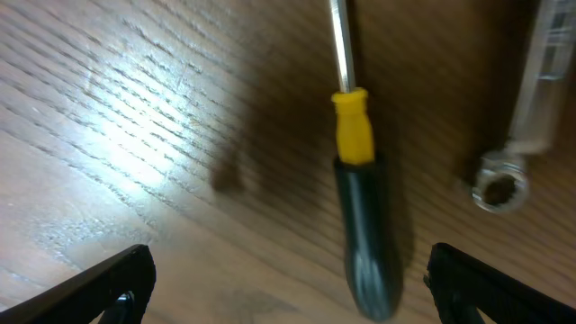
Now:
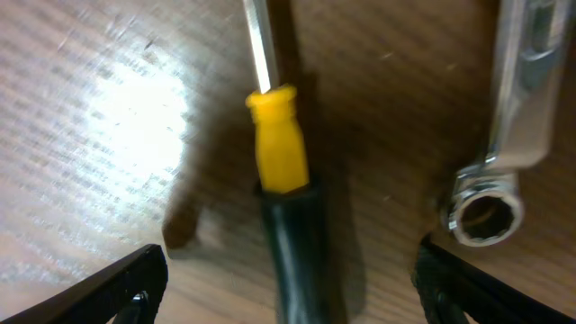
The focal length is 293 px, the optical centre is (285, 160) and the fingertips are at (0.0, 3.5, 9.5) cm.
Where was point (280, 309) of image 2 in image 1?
[348, 253]
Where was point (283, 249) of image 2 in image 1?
[355, 208]
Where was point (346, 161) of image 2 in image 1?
[398, 146]
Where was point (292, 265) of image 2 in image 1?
[361, 220]
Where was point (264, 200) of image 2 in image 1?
[340, 168]
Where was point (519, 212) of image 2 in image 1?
[525, 188]
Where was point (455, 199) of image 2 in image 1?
[478, 175]
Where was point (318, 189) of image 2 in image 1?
[382, 164]
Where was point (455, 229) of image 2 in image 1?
[477, 198]
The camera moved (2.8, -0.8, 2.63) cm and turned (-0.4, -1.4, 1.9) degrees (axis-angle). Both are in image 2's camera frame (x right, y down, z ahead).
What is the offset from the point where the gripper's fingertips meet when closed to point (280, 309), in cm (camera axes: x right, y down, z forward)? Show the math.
Same point in image 1: (348, 253)
Lens distortion: small
Without the rotation = (348, 253) rotated by (0.4, 1.4, -1.9) degrees = (358, 249)
Parallax in x = 358 - 280 = 78 px
Pixels from centre = 358 - 285 = 73 px
Depth = (focal length × move right - pixels from centre × move ahead) / parallax = (293 × 2.8 - 73 × 2.63) / 78 = (820.4 - 191.99) / 78 = 628.41 / 78 = 8.1 cm
Right of the camera = (x - centre x) × depth / focal length = (280 - 285) × 8.1 / 293 = -0.1 cm
Down from the camera = (y - centre y) × depth / focal length = (309 - 160) × 8.1 / 293 = 4.1 cm
Offset = (right, down, depth) - fingertips = (-0.1, 4.1, 8.1) - (0.0, 3.5, 9.5) = (-0.1, 0.6, -1.4) cm
Is that point where the fingertips would close? yes
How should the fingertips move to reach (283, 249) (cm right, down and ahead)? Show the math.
Same point in image 1: (355, 208)
Lens distortion: small
Without the rotation = (355, 208) rotated by (0.4, 1.4, -1.9) degrees = (364, 204)
Parallax in x = 364 - 283 = 81 px
Pixels from centre = 364 - 285 = 79 px
Depth = (focal length × move right - pixels from centre × move ahead) / parallax = (293 × 2.8 - 79 × 2.63) / 81 = (820.4 - 207.77) / 81 = 612.63 / 81 = 7.6 cm
Right of the camera = (x - centre x) × depth / focal length = (283 - 285) × 7.6 / 293 = -0.1 cm
Down from the camera = (y - centre y) × depth / focal length = (249 - 160) × 7.6 / 293 = 2.3 cm
Offset = (right, down, depth) - fingertips = (-0.1, 2.3, 7.6) - (0.0, 3.5, 9.5) = (-0.1, -1.2, -1.9) cm
Is that point where the fingertips would close? no
